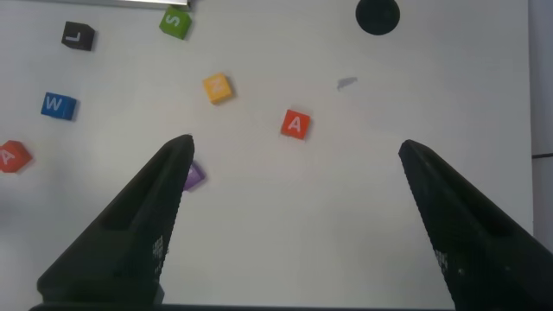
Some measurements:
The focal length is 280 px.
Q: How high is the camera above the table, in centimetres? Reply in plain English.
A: It's 35.8 cm up.
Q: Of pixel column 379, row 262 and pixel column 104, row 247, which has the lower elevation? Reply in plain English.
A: It's pixel column 379, row 262.
